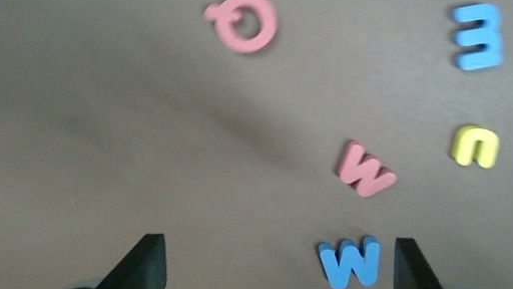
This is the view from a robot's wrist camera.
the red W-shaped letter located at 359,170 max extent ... 3.2 cm
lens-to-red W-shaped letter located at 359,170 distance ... 23.5 cm
